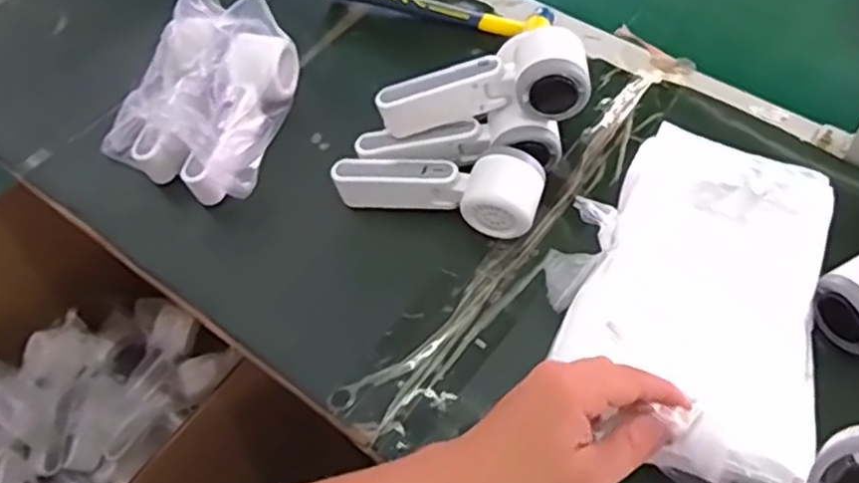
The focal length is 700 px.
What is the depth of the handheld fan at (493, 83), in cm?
56.2
